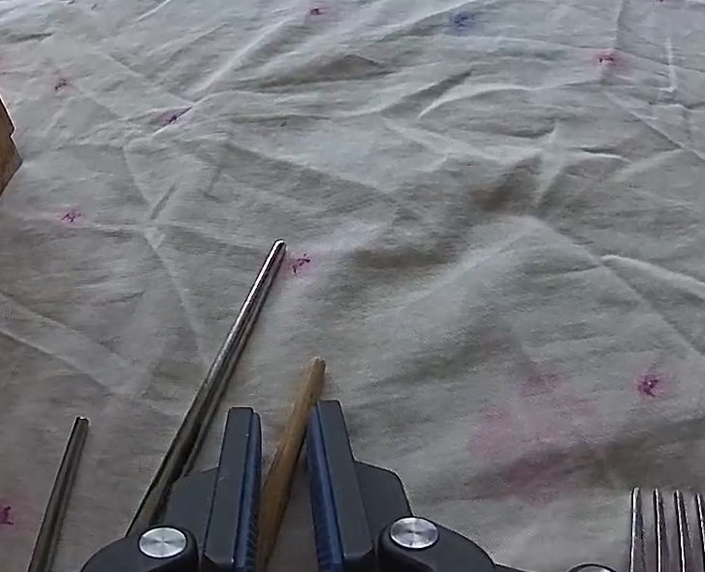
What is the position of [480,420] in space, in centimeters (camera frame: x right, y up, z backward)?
(2.8, -2.9, -12.6)

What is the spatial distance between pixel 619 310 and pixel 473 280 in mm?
38

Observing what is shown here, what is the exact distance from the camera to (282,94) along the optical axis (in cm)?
19.3

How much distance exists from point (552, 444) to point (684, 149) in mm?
109

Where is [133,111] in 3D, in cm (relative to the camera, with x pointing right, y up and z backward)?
(-7.7, 6.2, -19.6)

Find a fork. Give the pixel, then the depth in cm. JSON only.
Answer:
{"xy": [680, 565], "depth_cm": 10.2}

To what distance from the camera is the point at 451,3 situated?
219mm

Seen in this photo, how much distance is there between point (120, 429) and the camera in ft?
0.422

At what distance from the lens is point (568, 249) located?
0.149m

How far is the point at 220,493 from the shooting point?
9.0cm

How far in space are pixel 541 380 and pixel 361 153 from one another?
0.276ft

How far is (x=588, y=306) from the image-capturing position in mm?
139

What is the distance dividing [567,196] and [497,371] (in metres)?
0.059

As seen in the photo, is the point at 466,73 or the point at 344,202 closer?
the point at 344,202

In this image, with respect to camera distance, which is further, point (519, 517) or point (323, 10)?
point (323, 10)

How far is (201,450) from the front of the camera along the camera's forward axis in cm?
12.5

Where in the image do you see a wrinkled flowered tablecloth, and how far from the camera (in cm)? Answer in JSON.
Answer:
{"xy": [458, 111], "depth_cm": 18.1}

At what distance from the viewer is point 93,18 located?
240 mm

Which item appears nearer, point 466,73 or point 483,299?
point 483,299
